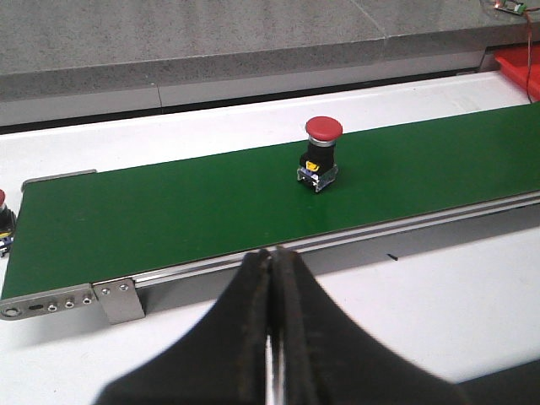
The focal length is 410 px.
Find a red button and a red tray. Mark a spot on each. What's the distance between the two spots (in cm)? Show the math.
Red button: pixel (323, 128), depth ~ 41.2 cm
Red tray: pixel (512, 58), depth ~ 77.1 cm
Gap across the image ~ 43.2 cm
Depth gap = 77.1 - 41.2 = 35.9 cm
Total distance = sqrt(gap across the image**2 + depth gap**2) = sqrt(43.2**2 + 35.9**2) = 56.2 cm
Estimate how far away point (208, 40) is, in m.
0.647
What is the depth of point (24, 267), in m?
0.377
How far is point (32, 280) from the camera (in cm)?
36.8
